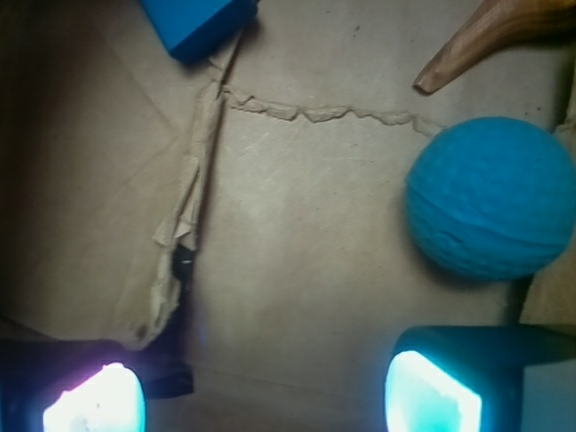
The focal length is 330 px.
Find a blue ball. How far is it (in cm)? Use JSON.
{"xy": [494, 184], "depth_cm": 7.0}
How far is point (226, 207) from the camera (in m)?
0.108
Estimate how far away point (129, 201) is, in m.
0.113
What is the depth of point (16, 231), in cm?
12.1
